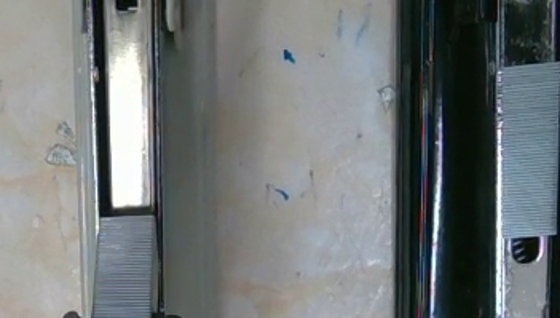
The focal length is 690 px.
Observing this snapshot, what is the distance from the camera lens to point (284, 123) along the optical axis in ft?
0.586

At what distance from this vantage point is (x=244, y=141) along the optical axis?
0.179m

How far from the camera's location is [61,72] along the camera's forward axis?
0.174m

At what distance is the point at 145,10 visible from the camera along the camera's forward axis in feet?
0.464

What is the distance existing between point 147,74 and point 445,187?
0.075 metres

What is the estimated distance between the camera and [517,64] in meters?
0.147

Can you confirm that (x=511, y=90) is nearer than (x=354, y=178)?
Yes

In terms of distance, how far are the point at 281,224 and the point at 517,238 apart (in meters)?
0.057

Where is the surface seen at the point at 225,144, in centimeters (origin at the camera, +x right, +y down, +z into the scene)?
(-1.4, -0.4, 17.9)

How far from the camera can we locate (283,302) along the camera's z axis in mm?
187

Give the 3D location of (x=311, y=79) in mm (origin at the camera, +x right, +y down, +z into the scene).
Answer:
(7, -19, 177)

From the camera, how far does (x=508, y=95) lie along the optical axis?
0.149 metres

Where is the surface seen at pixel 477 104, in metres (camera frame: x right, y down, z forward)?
(0.042, -0.011, 0.162)

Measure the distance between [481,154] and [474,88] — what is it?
0.047ft

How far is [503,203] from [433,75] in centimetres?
3.4

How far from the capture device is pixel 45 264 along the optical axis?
18.3 centimetres

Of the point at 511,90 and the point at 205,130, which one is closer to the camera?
the point at 511,90

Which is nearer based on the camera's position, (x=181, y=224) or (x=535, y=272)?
(x=535, y=272)

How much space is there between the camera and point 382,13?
17.5 centimetres

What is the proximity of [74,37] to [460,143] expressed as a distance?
96mm

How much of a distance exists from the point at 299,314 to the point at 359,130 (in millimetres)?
51
